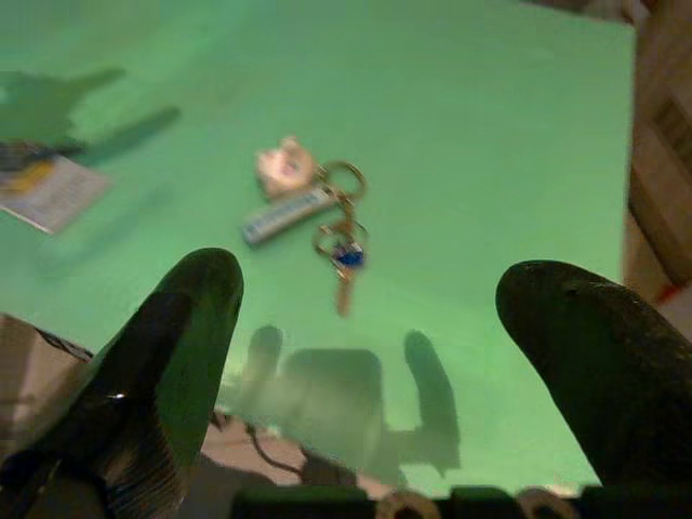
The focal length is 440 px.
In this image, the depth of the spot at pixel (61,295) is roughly 23.9 cm.
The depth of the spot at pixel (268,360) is 22.1 cm.
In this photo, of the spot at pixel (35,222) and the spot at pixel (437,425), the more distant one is the spot at pixel (35,222).
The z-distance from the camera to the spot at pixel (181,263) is 9.2 cm.
